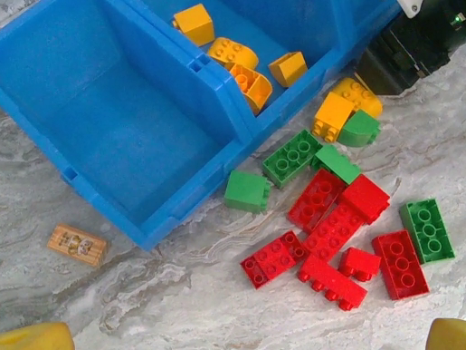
Not the length, the width: how wide is the studded red plastic brick near (402, 270)? No need to be exact.
Roughly 4 cm.
Any idea how wide the red lego near (359, 263) is? No need to be exact.
Somewhere near 4 cm.
depth check: the blue bin vs the red lego near (359, 263), which is farther
The farther one is the blue bin.
What is the longest measurement of the studded red plastic brick near (402, 270)? No need to be exact.
I make the studded red plastic brick near (402, 270) about 6 cm.
depth of the studded red plastic brick near (402, 270)
No need to be exact.
Approximately 34 cm.
Kindly provide the distance between the red lego near (359, 263) and the blue bin near (144, 124). No need to be exact.
I get 29 cm.
